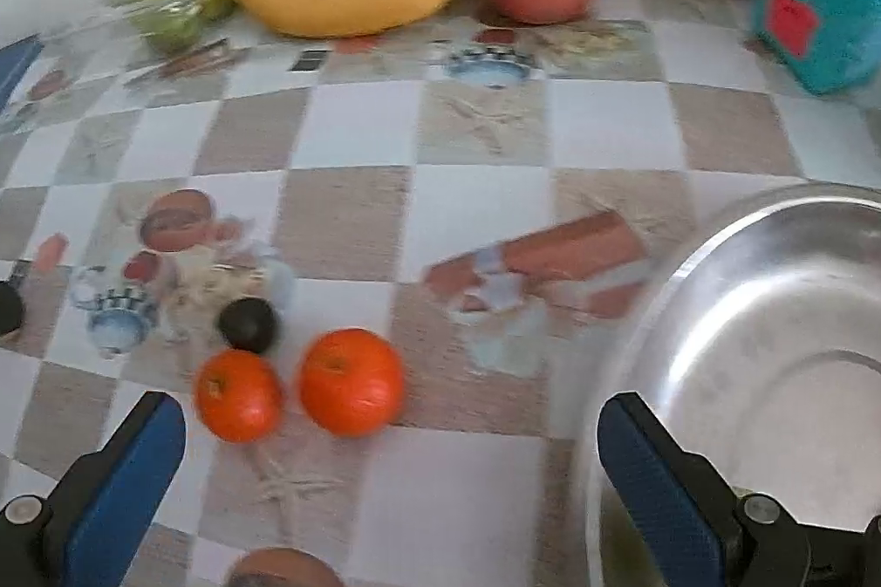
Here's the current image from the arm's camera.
Q: How wide is the orange at (353,372), for grasping purposes?
A: 3.7 cm
Q: Give the 3D distance separating the teal plastic box at (804,2) and the orange at (353,372).
A: 29.4 cm
